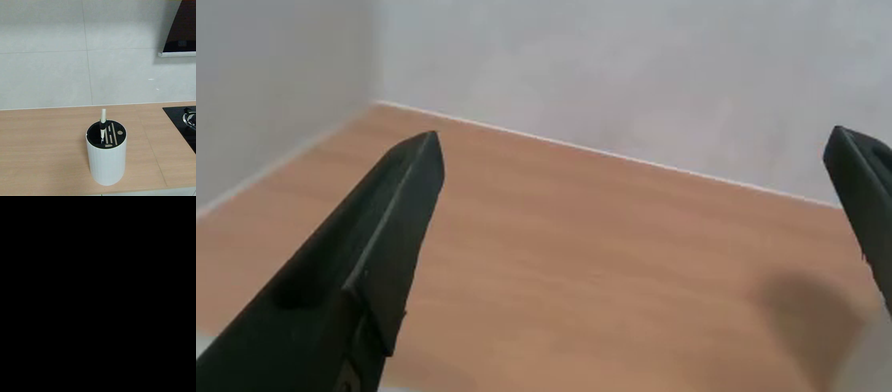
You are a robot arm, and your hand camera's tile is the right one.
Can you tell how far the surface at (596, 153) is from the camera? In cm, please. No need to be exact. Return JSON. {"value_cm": 101}
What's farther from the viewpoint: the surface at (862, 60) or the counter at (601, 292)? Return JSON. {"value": "surface at (862, 60)"}
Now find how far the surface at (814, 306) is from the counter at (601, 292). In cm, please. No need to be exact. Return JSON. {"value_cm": 32}
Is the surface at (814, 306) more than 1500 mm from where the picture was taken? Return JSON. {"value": false}
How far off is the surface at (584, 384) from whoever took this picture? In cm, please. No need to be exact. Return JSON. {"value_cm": 56}
